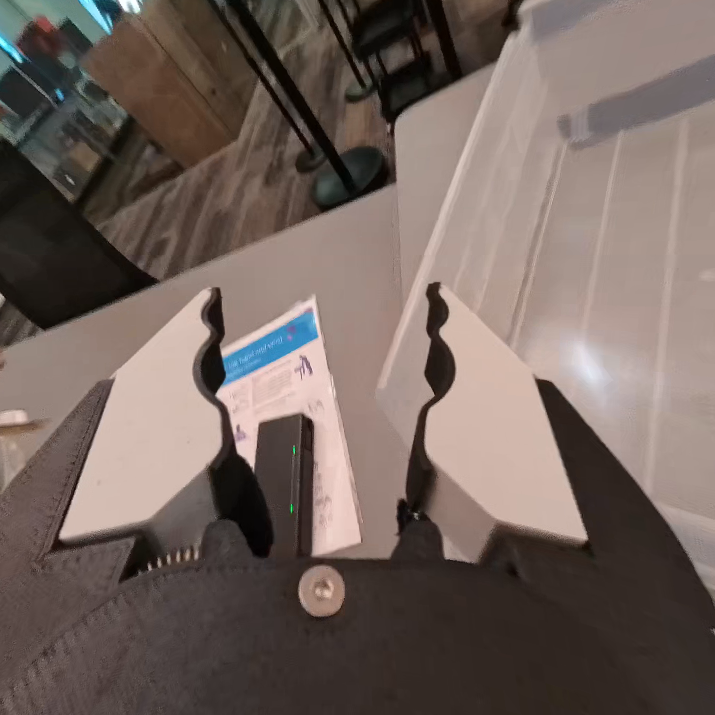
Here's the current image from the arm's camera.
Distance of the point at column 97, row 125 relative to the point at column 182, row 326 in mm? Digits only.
5895
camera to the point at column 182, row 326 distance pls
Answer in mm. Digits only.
103
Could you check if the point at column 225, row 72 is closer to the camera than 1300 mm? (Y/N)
N.
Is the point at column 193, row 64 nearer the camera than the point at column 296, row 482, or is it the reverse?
point at column 296, row 482
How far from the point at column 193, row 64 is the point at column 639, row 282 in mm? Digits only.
3289
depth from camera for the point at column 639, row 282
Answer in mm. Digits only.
234
